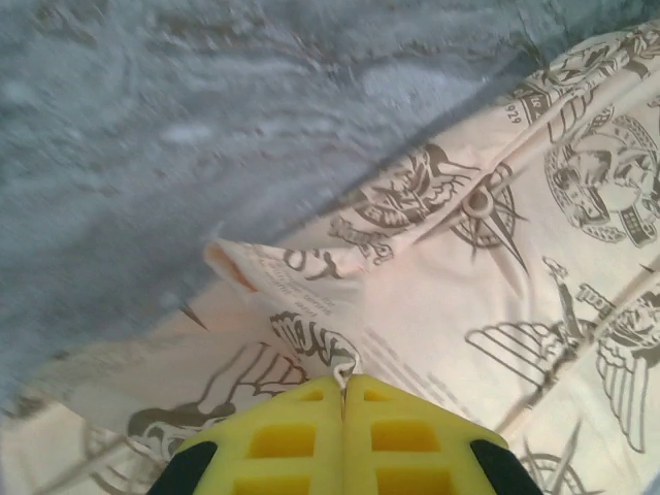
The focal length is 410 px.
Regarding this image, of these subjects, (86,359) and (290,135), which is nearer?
(86,359)

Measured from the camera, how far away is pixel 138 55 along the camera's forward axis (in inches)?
11.16

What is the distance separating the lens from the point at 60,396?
0.226 meters

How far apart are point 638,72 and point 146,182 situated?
0.390 metres

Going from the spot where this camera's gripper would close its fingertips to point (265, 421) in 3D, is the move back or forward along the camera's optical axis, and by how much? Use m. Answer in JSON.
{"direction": "back", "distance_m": 0.022}

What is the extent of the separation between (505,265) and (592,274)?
0.075 meters

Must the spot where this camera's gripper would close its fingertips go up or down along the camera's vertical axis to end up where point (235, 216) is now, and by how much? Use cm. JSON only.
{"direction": "up", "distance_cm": 5.7}

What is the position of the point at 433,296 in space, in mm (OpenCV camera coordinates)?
(69, 34, 284)

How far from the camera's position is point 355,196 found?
0.287 metres

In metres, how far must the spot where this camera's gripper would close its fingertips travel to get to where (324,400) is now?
0.016

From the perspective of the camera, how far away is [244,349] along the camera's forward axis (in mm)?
241

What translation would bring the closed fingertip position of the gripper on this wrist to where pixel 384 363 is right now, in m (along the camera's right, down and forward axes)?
(0.031, 0.042, 0.176)

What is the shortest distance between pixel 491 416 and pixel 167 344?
218 mm

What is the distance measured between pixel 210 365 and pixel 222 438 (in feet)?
0.595

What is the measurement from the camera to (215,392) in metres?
0.225

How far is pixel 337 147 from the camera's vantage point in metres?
0.296

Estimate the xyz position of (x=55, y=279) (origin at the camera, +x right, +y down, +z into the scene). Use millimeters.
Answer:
(-171, 19, 244)

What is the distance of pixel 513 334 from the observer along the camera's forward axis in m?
0.289

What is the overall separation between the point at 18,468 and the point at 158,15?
0.303m

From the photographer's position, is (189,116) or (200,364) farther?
(189,116)

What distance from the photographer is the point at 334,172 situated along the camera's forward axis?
0.957 ft

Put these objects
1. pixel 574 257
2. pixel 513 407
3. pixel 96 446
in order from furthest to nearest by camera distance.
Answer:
pixel 574 257 > pixel 513 407 > pixel 96 446

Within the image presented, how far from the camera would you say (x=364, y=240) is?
0.891 feet

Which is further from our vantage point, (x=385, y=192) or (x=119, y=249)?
(x=385, y=192)

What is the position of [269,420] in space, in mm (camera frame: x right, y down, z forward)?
(-12, 30, 71)

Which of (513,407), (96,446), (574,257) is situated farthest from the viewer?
(574,257)
